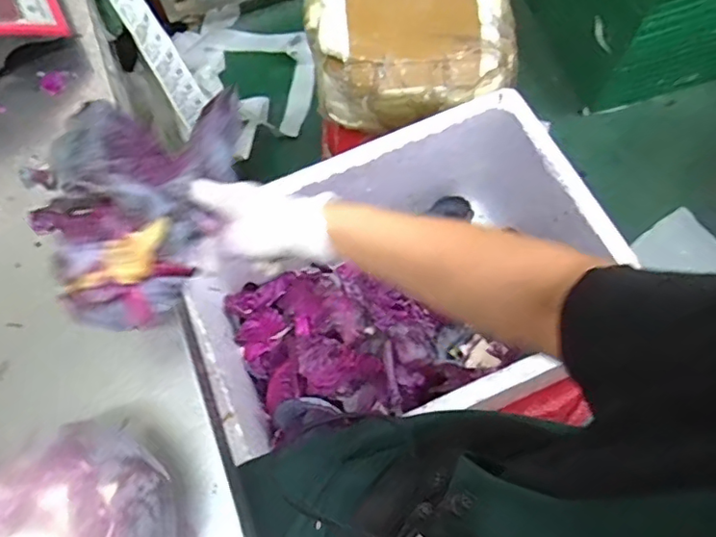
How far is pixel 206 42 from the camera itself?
1.756 metres

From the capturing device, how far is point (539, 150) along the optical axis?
859 millimetres

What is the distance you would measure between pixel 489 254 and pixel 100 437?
0.305m

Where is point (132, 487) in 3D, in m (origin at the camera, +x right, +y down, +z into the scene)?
(-0.150, 0.146, 0.382)

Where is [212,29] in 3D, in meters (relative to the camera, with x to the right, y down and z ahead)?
(-0.450, -0.739, 1.778)

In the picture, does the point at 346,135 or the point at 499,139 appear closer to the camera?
the point at 499,139

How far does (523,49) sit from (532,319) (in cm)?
167.9

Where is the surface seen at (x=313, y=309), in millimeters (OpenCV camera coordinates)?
(-75, 68, 963)

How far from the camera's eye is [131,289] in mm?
457

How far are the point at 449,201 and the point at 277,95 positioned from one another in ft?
3.346

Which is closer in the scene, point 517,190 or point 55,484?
point 55,484

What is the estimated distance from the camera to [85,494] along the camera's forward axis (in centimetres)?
36.6

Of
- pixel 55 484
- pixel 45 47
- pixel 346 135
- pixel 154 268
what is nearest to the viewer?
pixel 55 484

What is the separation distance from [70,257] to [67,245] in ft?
0.035

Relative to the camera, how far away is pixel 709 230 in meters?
1.460

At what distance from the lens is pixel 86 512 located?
0.363m

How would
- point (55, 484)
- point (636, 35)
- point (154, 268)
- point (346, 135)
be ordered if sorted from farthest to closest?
point (636, 35) > point (346, 135) > point (154, 268) > point (55, 484)

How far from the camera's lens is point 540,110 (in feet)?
5.754

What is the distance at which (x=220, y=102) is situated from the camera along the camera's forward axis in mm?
581

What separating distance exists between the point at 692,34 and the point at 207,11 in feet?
4.493

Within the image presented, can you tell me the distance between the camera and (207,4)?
178.0 centimetres

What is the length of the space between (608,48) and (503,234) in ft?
4.342

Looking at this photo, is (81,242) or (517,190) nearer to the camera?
(81,242)
